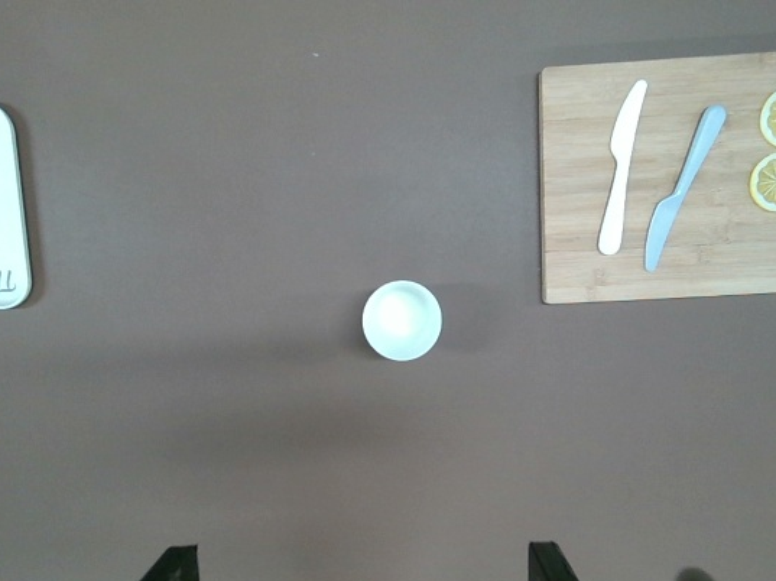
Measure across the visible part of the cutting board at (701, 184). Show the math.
Actual size ≈ 24.0 cm
Edges: (695, 59), (707, 295)
Size in the image = √((707 - 695)² + (295 - 59)²) = 236 px
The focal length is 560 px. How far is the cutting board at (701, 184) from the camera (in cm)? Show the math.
Distance = focal length × actual size / size in the image = 560 × 24.0 / 236 = 56.9 cm
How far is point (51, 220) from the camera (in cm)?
61.0
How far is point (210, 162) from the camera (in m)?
0.596
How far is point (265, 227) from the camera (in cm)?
60.6
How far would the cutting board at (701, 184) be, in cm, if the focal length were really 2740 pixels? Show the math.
Distance = focal length × actual size / size in the image = 2740 × 24.0 / 236 = 278.6 cm
